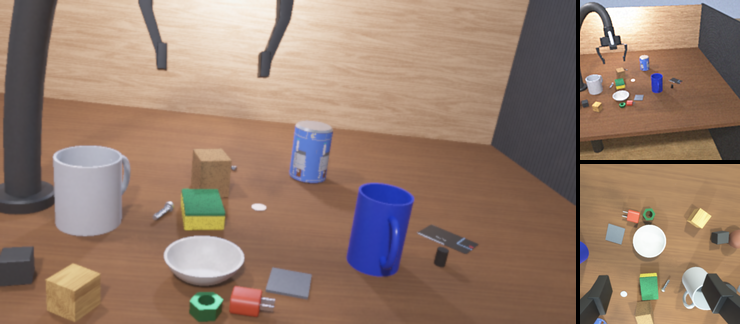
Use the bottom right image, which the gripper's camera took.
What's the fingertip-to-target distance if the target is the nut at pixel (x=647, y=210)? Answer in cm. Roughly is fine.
I estimate 26 centimeters.

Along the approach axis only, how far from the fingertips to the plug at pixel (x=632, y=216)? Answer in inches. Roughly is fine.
Around 10 inches forward.

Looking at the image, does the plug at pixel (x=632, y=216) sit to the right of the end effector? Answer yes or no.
no

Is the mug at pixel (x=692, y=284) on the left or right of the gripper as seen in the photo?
Hmm, right.

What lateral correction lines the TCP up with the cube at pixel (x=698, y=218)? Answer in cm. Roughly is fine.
Approximately 13 centimeters right.

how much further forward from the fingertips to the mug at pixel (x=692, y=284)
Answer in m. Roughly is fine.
It's 0.14 meters.

